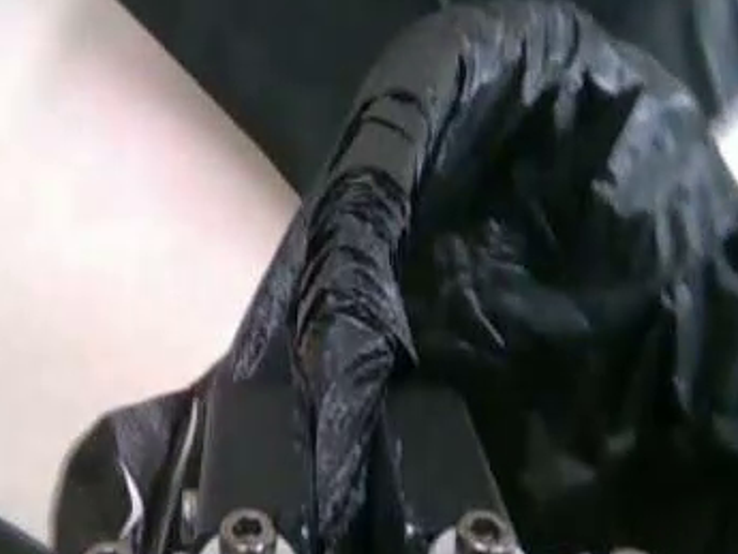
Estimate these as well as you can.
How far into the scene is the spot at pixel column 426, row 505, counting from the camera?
It's roughly 9.6 centimetres from the lens.

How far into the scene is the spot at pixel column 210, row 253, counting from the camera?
It's roughly 45.3 centimetres from the lens.

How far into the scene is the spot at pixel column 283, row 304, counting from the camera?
It's roughly 13.4 centimetres from the lens.

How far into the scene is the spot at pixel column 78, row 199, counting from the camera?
It's roughly 41.4 centimetres from the lens.

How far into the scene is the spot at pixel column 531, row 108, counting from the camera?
It's roughly 16.9 centimetres from the lens.

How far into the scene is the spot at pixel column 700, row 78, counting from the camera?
It's roughly 44.0 centimetres from the lens.

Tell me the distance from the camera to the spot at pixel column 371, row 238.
The camera is 13.0 centimetres from the spot at pixel column 371, row 238.

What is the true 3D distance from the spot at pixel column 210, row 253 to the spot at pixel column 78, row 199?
I'd say 8.8 centimetres.

